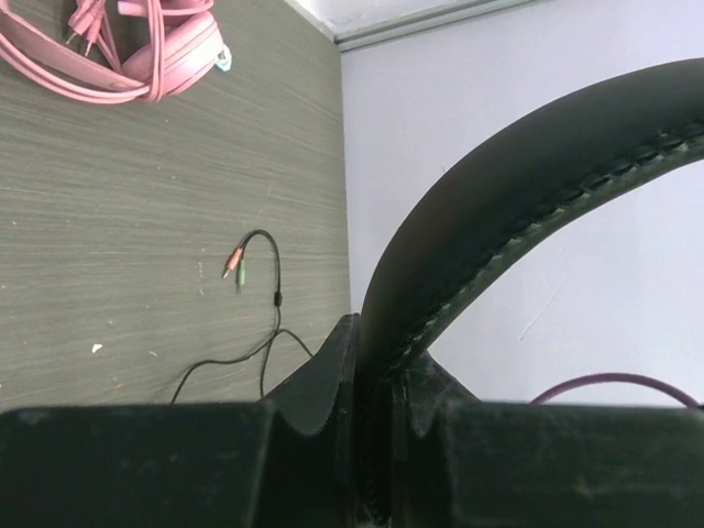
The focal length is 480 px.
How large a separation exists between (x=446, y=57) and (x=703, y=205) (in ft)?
1.632

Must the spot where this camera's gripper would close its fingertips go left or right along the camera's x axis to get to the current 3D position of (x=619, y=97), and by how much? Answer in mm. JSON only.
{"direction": "right", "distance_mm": 38}

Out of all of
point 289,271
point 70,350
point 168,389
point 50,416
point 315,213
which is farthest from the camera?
point 315,213

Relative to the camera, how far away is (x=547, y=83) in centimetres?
78.8

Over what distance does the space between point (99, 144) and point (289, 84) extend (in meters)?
0.379

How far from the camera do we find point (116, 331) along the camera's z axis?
1.580 feet

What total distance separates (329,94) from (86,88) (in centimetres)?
51.8

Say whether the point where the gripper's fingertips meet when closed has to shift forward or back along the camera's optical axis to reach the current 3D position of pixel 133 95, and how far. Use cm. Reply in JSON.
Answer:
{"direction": "forward", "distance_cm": 30.1}

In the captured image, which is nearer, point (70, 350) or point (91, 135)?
point (70, 350)

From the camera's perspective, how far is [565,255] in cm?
76.9

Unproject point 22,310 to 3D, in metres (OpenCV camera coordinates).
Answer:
(-0.273, 0.039, 0.409)

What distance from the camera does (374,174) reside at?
3.047 ft

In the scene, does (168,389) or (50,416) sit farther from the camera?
(168,389)

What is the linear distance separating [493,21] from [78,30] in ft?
2.197

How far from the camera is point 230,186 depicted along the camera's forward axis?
25.20 inches

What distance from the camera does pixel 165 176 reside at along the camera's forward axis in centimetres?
54.7

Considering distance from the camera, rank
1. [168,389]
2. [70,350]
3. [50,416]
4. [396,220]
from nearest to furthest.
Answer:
[50,416]
[70,350]
[168,389]
[396,220]

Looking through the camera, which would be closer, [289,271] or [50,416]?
[50,416]

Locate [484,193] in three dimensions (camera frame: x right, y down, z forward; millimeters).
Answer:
(23, -12, 80)

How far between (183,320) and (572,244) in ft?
1.981

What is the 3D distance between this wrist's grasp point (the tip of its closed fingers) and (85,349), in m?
0.401

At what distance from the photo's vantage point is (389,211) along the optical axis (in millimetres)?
913

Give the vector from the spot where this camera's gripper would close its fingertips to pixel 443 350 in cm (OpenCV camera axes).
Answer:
(16.2, 13.9, 71.1)

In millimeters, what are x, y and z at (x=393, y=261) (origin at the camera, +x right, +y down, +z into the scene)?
(8, -1, 94)

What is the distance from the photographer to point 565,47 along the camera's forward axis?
0.775m

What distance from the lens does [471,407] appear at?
0.034 meters

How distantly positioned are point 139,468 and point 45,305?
467 millimetres
